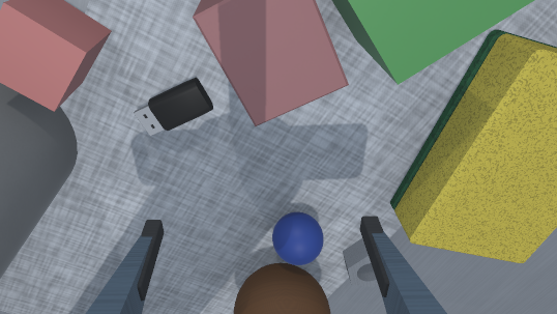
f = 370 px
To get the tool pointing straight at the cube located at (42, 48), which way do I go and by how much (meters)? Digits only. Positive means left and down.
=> [0.08, -0.06]
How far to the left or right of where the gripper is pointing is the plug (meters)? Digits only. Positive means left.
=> 0.04
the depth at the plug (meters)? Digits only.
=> 0.17
